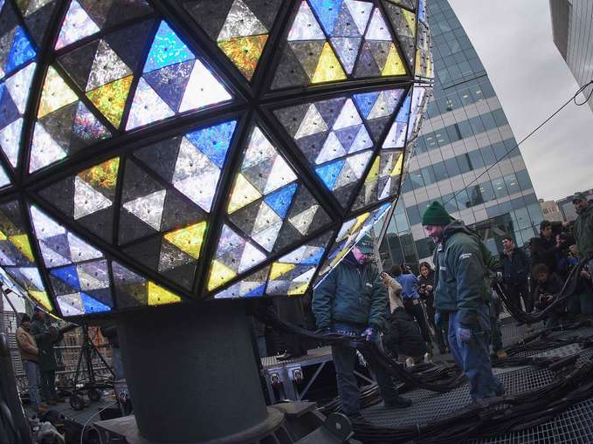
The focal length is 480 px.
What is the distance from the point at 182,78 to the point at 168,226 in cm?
64

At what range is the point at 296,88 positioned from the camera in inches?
80.2

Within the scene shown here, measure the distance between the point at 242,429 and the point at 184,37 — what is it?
190 centimetres

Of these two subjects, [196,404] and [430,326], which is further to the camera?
[430,326]

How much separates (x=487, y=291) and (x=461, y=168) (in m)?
39.6

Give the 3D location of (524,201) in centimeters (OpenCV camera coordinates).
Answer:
(1907, -175, 3948)

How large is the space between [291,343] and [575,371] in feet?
13.9

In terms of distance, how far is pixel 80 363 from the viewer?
438 inches

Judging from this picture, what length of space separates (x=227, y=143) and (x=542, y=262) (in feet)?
27.5

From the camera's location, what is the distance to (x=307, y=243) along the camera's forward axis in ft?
8.42

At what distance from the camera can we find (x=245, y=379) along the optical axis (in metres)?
2.57

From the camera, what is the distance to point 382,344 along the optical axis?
23.8 ft

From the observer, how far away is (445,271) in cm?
441

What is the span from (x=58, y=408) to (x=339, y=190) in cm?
815

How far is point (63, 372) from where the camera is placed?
10.6m

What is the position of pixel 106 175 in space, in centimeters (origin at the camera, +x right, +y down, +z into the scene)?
(-78, -19, 197)

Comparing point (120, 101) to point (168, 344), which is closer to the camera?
point (120, 101)

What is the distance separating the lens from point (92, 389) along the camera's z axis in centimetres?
912

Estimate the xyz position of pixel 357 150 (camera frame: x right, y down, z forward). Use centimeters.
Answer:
(31, -36, 240)

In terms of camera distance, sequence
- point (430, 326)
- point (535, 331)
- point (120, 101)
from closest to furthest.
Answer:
1. point (120, 101)
2. point (535, 331)
3. point (430, 326)

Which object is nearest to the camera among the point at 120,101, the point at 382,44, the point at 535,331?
the point at 120,101

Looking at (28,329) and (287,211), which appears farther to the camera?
(28,329)

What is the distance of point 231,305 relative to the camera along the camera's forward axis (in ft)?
8.62
